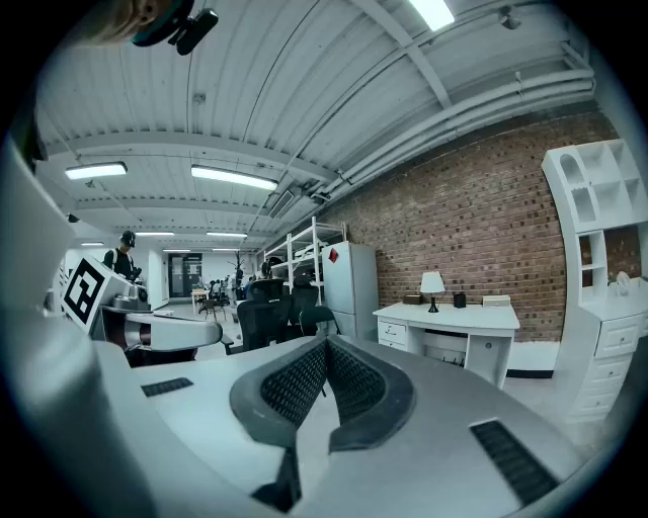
The picture puts the spot at (226, 227) at a depth of 4.5m.
The picture puts the spot at (409, 147) at a depth of 1.4m.
The picture puts the spot at (203, 313) at a depth of 4.3m.
The picture puts the spot at (267, 144) at a depth of 1.7m.
The picture puts the spot at (318, 316) at a depth of 1.7m.
